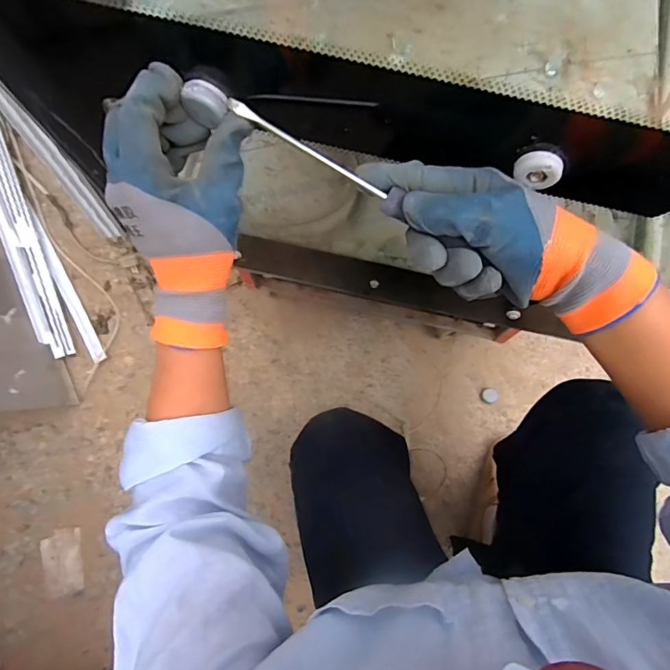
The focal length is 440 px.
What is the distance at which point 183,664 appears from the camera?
232mm

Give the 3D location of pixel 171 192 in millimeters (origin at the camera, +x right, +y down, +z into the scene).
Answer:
(-108, -92, 312)

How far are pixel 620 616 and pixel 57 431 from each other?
1010mm

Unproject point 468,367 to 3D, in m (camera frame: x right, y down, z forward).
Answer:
(0.282, 0.073, 0.917)

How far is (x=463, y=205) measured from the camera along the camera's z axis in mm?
279

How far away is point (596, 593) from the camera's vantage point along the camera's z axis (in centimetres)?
27.4

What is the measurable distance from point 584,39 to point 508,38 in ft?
0.17

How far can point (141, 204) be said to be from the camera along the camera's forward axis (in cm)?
30.7

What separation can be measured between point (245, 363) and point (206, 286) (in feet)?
2.04

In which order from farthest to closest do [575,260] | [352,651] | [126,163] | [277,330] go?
1. [277,330]
2. [126,163]
3. [575,260]
4. [352,651]

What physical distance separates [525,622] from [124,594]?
26.0 centimetres

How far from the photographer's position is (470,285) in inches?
11.93

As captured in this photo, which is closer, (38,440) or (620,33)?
(620,33)

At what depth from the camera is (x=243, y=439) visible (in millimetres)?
399

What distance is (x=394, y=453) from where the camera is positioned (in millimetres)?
703

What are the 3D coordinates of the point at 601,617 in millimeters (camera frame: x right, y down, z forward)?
(162, 173, 247)

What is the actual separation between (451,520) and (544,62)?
77.8 centimetres

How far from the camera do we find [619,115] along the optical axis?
0.840 ft

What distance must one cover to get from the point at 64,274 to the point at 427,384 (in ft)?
2.67

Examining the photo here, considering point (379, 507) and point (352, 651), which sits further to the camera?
point (379, 507)

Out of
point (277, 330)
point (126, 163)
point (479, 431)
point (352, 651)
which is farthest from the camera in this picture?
point (277, 330)

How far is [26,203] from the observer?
1.04m
